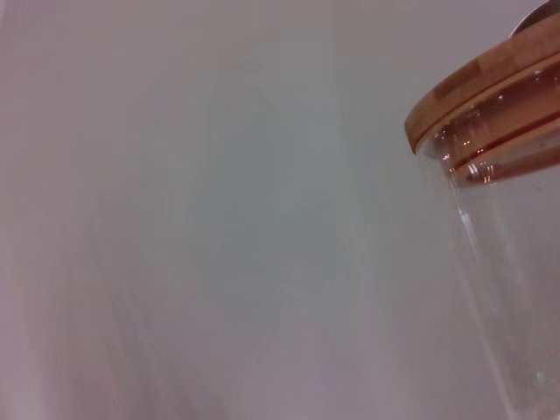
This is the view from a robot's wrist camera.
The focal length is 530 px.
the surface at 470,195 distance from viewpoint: 0.323 metres
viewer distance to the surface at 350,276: 0.412 metres
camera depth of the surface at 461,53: 0.366 metres
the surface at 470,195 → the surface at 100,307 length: 0.389 metres
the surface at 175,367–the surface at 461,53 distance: 0.365 metres
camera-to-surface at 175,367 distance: 0.501 metres
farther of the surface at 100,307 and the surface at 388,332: the surface at 100,307
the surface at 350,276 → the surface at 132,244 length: 0.236 metres
